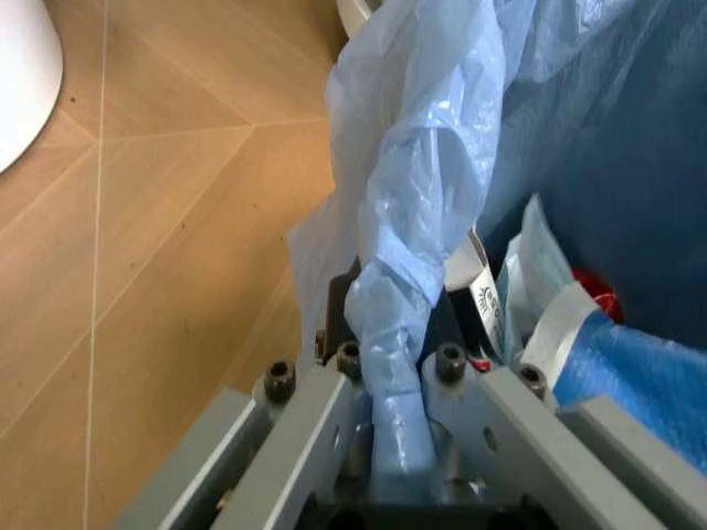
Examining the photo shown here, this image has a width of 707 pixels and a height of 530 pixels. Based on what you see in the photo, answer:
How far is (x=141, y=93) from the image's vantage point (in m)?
0.50

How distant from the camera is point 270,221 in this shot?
1.531 ft

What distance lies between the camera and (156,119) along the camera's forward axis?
490 mm

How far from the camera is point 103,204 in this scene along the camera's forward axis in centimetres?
43.4

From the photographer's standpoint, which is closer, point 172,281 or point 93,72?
point 172,281

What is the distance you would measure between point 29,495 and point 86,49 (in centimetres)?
44.3

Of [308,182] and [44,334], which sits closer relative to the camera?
[44,334]

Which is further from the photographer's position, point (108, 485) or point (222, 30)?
point (222, 30)

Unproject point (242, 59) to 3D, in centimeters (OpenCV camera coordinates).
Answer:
(-16.9, -24.5, 55.7)

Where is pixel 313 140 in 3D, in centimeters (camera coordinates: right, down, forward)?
(-5.5, -14.0, 52.4)

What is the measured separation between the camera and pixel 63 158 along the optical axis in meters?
0.45

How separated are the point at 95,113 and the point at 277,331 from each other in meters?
0.34

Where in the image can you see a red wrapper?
(597,296)

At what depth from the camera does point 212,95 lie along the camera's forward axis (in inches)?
20.52

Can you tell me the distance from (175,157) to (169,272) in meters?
0.13

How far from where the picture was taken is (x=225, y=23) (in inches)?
22.71

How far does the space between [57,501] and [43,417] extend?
0.208ft

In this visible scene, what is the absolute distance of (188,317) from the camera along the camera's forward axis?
1.330ft
